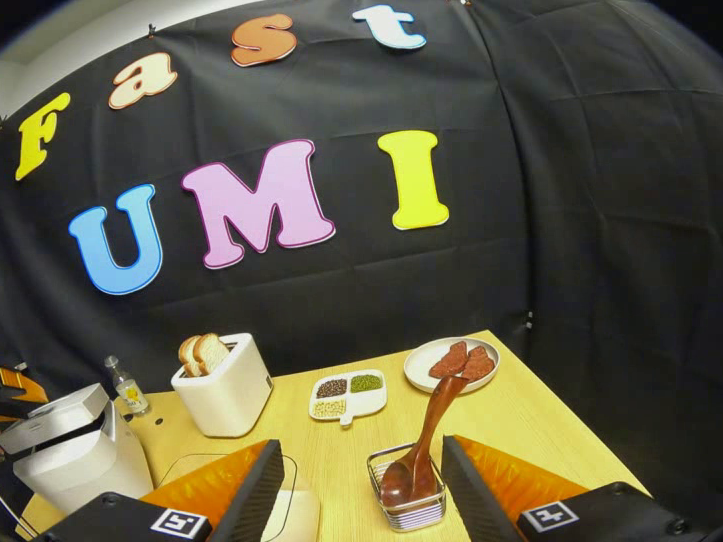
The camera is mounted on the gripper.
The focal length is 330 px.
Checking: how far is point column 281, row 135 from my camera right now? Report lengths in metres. I'd estimate 0.736 metres.
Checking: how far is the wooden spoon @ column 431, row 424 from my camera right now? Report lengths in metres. I'd estimate 0.306 metres.
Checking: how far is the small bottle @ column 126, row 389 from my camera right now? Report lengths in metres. I'd estimate 0.583 metres.
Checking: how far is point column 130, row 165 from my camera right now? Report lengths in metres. I'd estimate 0.682 metres.
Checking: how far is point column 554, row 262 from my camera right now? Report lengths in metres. I'd estimate 0.818 metres.
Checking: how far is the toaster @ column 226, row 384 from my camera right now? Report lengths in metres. I'd estimate 0.502 metres.
